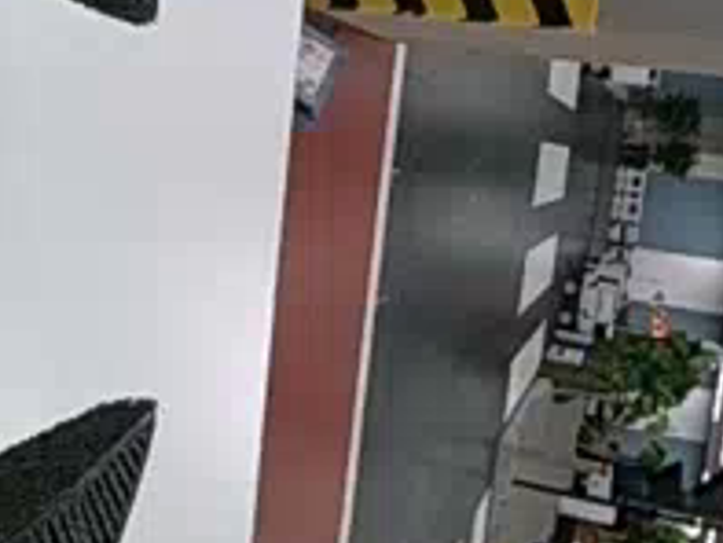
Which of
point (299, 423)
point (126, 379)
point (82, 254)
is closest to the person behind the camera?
point (82, 254)

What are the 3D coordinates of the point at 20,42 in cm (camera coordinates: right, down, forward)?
(-11.0, -7.5, 26.9)

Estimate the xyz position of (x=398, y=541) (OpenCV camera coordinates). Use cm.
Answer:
(20.6, 138.6, 422.4)

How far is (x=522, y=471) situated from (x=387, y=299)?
13.995 ft

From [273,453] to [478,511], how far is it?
3796 millimetres

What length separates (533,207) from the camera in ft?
21.017

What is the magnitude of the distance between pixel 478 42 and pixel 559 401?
6946 millimetres

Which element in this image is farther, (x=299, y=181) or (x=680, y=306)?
(x=680, y=306)

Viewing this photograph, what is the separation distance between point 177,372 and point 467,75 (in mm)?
3818

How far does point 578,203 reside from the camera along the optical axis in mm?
9120

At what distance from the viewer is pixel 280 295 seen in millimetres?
2599

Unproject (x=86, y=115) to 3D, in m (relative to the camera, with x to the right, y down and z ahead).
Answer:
(-0.100, -0.058, 0.303)

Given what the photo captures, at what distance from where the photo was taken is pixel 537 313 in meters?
7.593

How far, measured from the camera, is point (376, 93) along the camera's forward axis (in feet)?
9.368

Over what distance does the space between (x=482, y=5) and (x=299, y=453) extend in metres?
1.750

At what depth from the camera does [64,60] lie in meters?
0.288

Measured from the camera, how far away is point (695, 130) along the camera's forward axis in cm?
1242.9

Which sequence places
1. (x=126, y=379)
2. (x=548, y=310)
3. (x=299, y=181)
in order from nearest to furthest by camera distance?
(x=126, y=379)
(x=299, y=181)
(x=548, y=310)

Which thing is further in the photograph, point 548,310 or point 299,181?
point 548,310

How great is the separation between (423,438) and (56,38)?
4208 mm

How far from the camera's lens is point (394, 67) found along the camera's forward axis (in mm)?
2942

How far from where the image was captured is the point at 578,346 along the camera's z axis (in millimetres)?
9024

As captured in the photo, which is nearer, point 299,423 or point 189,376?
point 189,376
